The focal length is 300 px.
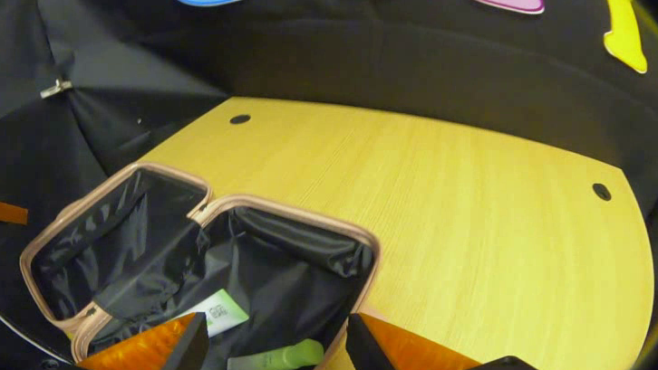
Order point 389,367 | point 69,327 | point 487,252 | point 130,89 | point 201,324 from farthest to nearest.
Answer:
point 130,89, point 487,252, point 69,327, point 201,324, point 389,367

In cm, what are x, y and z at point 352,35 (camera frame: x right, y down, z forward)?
(6.2, -34.1, 51.8)

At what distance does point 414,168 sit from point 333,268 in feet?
0.963

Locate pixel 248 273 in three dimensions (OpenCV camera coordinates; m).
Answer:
(-0.091, 0.118, 0.315)

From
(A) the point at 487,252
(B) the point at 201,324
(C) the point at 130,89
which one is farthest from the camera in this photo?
(C) the point at 130,89

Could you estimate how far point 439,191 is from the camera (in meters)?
0.464

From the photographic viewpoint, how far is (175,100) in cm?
74.7

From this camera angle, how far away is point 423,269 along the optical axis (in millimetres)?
349

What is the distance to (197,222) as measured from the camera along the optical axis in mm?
318

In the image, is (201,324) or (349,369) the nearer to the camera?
(201,324)

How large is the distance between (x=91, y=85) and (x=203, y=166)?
0.472 m

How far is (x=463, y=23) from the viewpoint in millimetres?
417

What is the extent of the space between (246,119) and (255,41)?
24.0 centimetres

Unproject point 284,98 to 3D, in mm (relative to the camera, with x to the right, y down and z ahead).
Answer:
(-112, -265, 740)

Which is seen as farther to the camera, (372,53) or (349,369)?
(372,53)

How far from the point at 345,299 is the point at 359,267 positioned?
0.042 metres

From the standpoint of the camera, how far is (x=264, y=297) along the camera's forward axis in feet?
0.953

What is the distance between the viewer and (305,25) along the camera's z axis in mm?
523

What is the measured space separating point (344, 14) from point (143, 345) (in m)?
0.614

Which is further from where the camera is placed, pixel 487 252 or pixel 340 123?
pixel 340 123

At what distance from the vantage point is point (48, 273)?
0.780 feet

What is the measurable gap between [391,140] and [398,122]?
8.7 centimetres

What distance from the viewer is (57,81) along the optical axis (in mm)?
472
